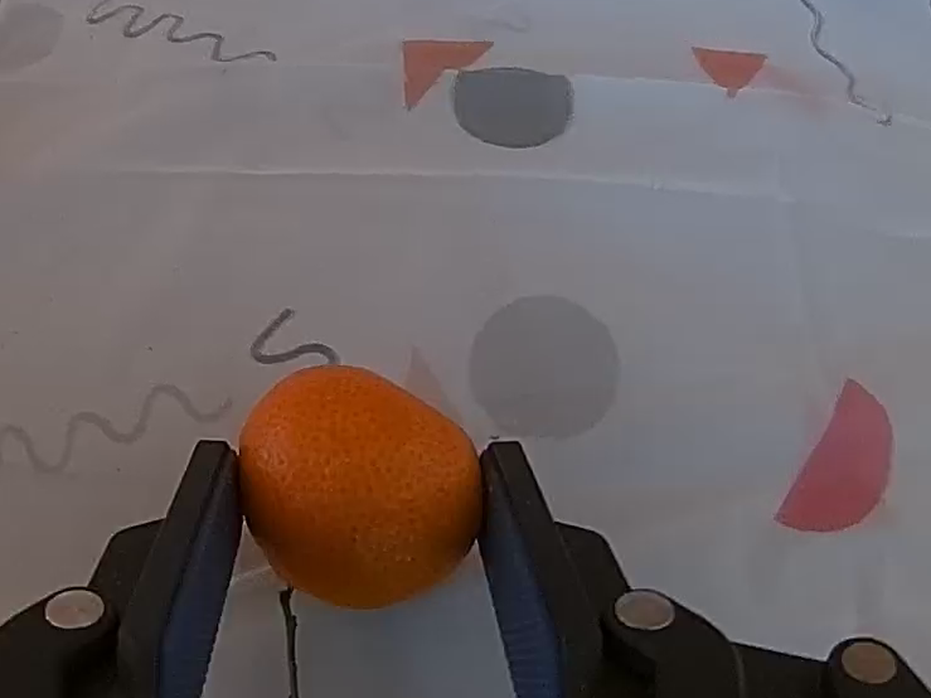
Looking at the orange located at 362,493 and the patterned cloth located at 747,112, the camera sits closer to the orange.
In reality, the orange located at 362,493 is 3.9 centimeters wide.
